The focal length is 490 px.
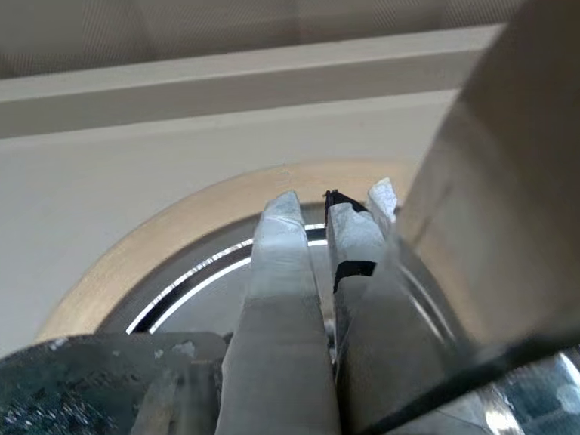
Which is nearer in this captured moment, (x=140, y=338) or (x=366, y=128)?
(x=140, y=338)

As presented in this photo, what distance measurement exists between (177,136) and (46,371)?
0.128 metres

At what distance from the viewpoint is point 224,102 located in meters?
0.242

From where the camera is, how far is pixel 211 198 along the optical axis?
0.719 feet

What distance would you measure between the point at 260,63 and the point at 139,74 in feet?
0.187

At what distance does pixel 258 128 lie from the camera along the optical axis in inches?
9.80

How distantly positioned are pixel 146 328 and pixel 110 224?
0.061 m

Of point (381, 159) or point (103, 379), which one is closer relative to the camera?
point (103, 379)

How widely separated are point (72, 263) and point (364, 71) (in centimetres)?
16.5

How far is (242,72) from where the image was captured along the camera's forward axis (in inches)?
9.00

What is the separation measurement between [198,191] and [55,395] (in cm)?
10.1

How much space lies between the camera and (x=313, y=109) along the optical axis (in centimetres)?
25.2

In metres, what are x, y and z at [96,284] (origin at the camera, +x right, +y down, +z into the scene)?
(-0.082, 0.028, 0.202)

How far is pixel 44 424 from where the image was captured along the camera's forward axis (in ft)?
0.506

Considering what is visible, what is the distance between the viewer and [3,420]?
0.492 ft

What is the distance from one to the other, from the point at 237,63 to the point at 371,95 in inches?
2.79

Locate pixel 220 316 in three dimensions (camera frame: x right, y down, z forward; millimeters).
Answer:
(-29, 41, 201)

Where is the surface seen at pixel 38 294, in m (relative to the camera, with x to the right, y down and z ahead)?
(-0.112, 0.035, 0.213)

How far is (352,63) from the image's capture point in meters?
0.233

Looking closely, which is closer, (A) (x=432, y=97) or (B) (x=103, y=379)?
(B) (x=103, y=379)

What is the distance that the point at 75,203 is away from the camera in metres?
0.234
